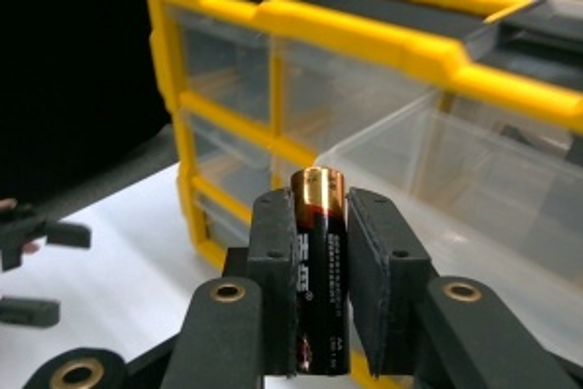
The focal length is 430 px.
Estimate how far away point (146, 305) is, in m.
0.469
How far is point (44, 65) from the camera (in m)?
1.156
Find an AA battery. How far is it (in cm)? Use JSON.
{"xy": [317, 185], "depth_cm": 11.5}
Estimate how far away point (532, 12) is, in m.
0.256
